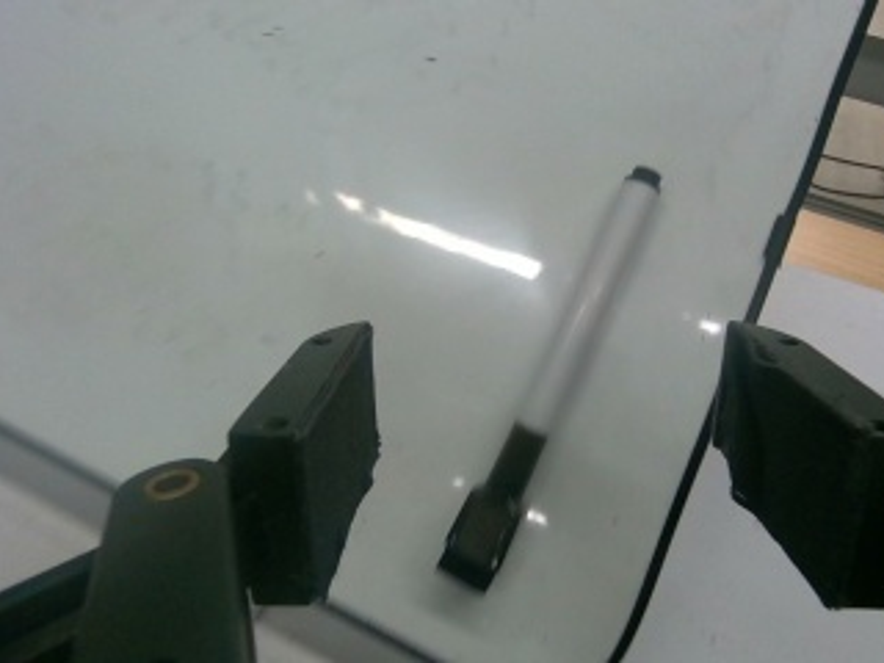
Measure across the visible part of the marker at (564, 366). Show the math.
Real size: about 12.2 cm
Endpoints: (459, 579), (659, 176)
Size in the image = sqrt((659 - 459)^2 + (579 - 176)^2) = 450 px
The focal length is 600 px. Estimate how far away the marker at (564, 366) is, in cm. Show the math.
Depth = focal length * real size / size in the image = 600 * 12.2 / 450 = 16.3 cm
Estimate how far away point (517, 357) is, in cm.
17.0
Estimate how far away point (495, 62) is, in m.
0.180
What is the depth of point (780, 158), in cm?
16.1
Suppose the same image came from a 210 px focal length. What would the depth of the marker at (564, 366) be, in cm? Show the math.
Depth = focal length * real size / size in the image = 210 * 12.2 / 450 = 5.7 cm
